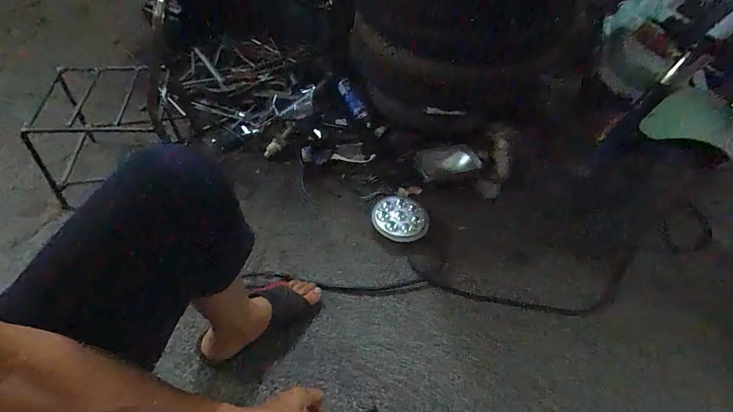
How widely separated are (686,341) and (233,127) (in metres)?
1.083

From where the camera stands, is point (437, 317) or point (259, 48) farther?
point (259, 48)

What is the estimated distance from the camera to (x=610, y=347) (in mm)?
653

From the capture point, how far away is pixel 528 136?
2.642 ft

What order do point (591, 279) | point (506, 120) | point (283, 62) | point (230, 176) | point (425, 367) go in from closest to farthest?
point (425, 367)
point (591, 279)
point (506, 120)
point (230, 176)
point (283, 62)

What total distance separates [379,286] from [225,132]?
59.0cm

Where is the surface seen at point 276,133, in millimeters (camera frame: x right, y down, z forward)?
(-238, -192, 933)

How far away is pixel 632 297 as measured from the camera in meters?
0.672

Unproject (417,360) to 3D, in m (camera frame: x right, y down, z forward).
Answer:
(0.095, 0.289, 0.658)

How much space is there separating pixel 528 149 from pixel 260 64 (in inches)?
30.59

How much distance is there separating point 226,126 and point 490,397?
892mm

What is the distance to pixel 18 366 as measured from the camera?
0.248 metres

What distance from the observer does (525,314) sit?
0.729 m

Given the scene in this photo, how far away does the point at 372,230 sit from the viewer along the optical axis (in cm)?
81.9

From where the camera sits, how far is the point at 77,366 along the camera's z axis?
0.275 m

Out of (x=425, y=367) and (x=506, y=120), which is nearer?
(x=425, y=367)

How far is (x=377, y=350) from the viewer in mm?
664

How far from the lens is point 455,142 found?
89.3cm

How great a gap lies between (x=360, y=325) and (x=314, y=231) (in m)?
0.246

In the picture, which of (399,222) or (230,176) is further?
(230,176)

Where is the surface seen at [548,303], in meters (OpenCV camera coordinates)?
(0.378, 0.203, 0.733)

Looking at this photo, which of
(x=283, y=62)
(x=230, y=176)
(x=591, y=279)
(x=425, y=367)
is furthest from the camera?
(x=283, y=62)

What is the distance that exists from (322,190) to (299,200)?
0.065m
